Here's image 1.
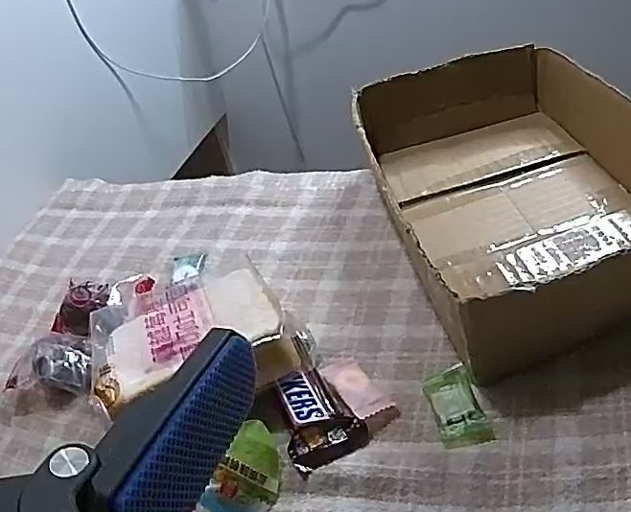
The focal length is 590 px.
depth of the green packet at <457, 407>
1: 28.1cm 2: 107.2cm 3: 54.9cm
1: 28.1cm
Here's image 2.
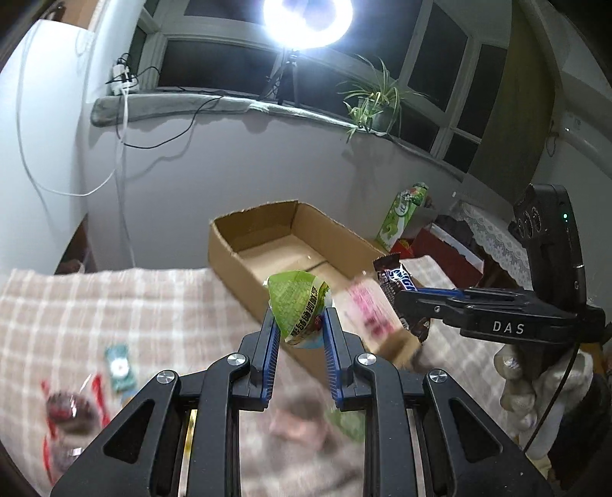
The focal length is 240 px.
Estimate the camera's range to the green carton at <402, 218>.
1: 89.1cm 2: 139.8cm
1: 89.1cm
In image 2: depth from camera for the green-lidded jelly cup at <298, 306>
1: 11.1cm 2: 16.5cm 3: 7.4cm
1: 11.1cm
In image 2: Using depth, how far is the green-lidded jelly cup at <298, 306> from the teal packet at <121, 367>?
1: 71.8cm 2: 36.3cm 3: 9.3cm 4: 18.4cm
4: 18.4cm
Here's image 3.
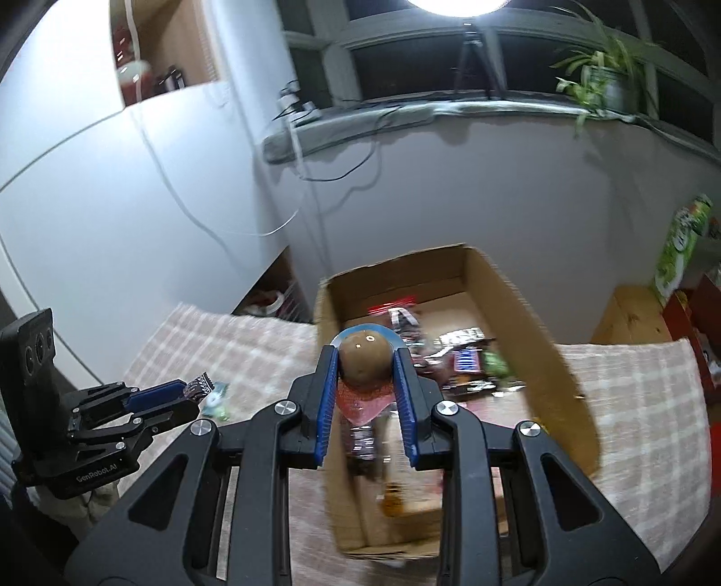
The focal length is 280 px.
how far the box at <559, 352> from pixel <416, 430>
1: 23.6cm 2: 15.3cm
2: 15.3cm
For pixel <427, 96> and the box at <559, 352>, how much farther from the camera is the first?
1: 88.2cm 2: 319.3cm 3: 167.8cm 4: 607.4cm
1: 88.2cm
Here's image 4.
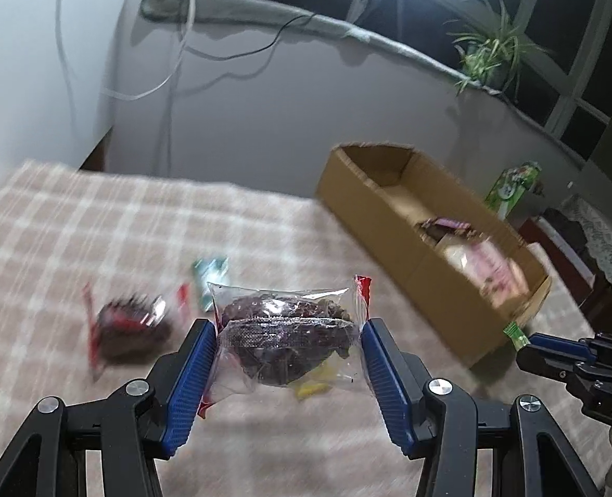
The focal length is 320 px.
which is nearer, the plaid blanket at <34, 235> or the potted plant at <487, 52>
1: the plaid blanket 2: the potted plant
1: the plaid blanket
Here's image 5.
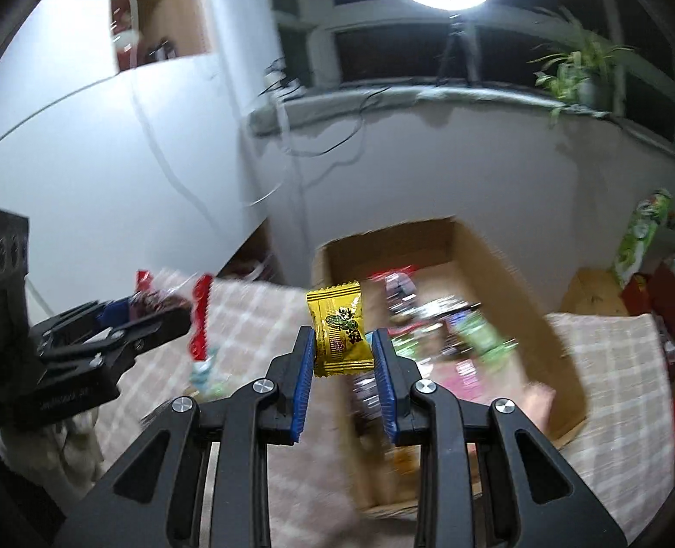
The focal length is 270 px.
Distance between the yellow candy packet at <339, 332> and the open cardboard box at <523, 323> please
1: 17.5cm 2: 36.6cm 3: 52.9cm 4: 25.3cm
1: 17.5cm
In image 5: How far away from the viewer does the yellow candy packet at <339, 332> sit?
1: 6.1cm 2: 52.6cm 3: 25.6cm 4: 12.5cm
4: 12.5cm
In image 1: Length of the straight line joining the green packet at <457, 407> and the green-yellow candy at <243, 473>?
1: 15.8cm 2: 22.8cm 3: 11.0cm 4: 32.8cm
3: 11.0cm
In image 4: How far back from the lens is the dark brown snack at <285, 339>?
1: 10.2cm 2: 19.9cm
1: 10.2cm
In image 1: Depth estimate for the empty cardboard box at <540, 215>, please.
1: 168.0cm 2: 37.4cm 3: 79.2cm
2: 37.4cm
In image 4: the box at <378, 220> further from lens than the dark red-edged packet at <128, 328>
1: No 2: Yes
2: Yes
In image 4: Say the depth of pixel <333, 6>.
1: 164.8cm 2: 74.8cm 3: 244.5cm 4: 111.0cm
4: 111.0cm
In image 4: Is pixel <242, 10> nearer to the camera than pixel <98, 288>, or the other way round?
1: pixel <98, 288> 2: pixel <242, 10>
1: pixel <98, 288>
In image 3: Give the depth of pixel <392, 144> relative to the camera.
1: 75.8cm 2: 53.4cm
2: 53.4cm
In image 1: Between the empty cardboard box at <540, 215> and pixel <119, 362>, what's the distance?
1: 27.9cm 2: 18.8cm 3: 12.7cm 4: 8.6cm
1: 27.9cm
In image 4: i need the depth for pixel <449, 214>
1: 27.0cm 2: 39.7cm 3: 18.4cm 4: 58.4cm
2: 39.7cm
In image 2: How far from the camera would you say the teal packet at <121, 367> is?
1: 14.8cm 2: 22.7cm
1: 14.8cm
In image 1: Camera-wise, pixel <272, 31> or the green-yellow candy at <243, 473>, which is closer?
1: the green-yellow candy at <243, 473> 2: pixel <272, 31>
1: the green-yellow candy at <243, 473>
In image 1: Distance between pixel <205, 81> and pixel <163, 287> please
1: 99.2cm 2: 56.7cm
2: 56.7cm
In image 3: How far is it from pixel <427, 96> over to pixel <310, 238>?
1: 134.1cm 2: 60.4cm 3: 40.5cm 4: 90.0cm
4: 90.0cm
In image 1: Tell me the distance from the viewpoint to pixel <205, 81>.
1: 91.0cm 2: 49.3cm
1: 91.0cm
